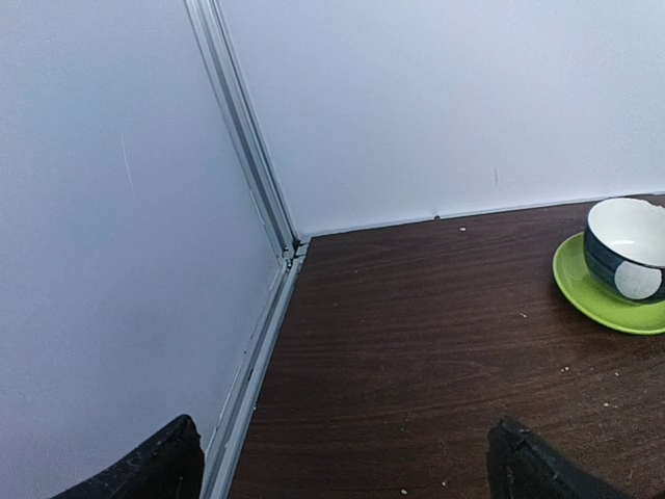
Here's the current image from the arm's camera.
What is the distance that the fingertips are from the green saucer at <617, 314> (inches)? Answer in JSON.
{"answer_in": 10.8}
